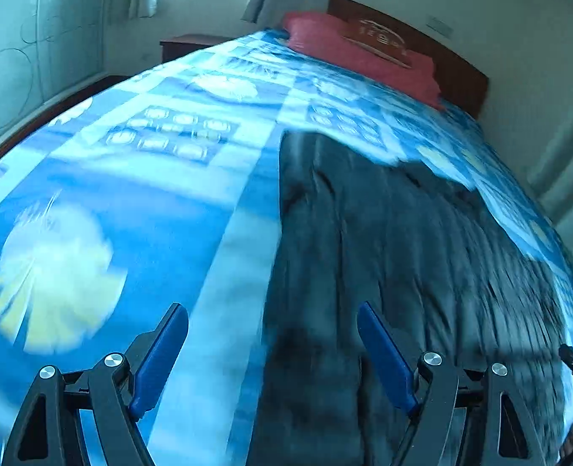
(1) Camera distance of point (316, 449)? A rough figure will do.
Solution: Approximately 11 centimetres
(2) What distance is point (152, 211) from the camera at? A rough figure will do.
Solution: Approximately 20 centimetres
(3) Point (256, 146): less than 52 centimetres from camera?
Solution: Yes
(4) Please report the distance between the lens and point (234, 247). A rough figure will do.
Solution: Approximately 20 centimetres
